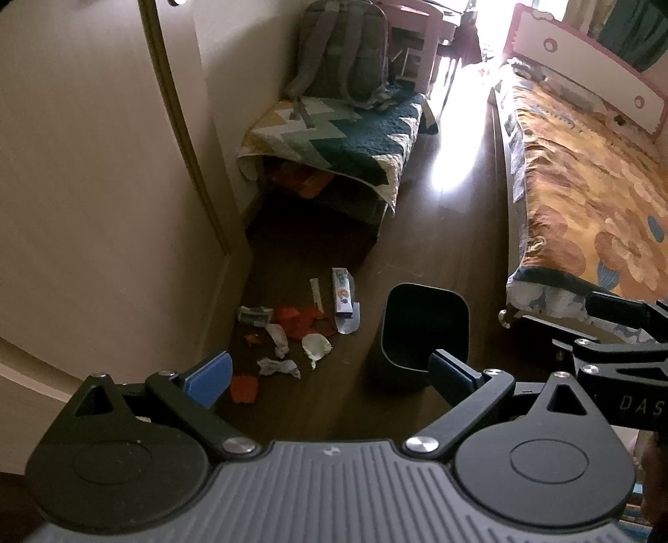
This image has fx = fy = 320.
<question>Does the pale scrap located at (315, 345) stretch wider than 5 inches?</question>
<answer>nope</answer>
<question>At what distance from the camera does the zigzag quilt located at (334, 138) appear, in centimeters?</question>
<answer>Around 98.8 centimeters.</answer>
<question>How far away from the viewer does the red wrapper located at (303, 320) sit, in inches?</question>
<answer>That's 42.2 inches.</answer>
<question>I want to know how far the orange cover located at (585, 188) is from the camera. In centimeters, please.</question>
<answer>92.2 centimeters.</answer>
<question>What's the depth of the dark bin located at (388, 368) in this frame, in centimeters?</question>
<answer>The depth is 80.6 centimeters.</answer>
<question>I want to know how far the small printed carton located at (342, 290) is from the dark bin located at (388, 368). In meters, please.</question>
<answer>It's about 0.377 meters.</answer>
